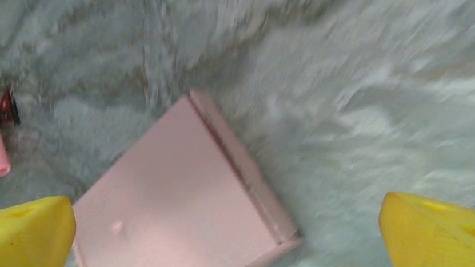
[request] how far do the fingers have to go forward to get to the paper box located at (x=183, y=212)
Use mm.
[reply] Looking down the gripper's axis, the fingertips are behind the paper box located at (x=183, y=212) by 113 mm.
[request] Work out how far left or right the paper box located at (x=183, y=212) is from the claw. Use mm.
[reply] Lining my fingers up with the paper box located at (x=183, y=212) takes a sideways move of 33 mm left.
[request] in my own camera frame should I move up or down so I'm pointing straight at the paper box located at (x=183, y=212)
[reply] In my own camera frame, to point at the paper box located at (x=183, y=212) I have to go down.
